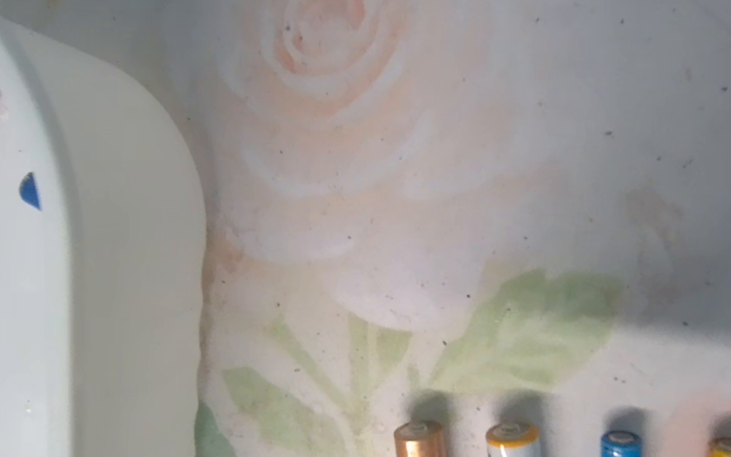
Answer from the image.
**Estimate the camera's range to the spot at pixel (485, 216). Use cm.**
14.8 cm

**So which is further, the spot at pixel (702, 413) or the spot at pixel (31, 281)?**
the spot at pixel (31, 281)

**Is the spot at pixel (632, 343) located more distant from the camera compared to the spot at pixel (194, 101)? True or false?**
false

**Checking: how far is the spot at pixel (63, 203) from my camera right now? Use cm.**
10.8 cm

**distance from camera to the spot at pixel (538, 150)? Use cm.**
14.3 cm

